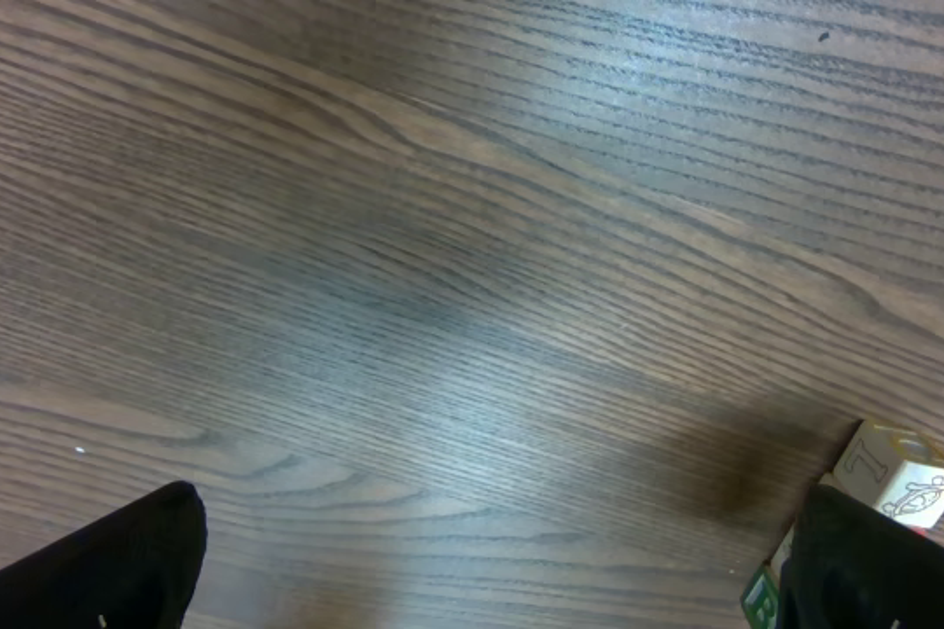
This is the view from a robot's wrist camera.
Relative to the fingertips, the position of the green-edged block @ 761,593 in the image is lower.
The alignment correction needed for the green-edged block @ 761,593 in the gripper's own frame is 5.4 inches right and 7.0 inches down.
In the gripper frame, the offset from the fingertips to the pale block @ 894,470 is 6.5 inches right, 3.4 inches down and 4.2 inches forward.
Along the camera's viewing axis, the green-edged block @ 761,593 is 11.2 inches out.
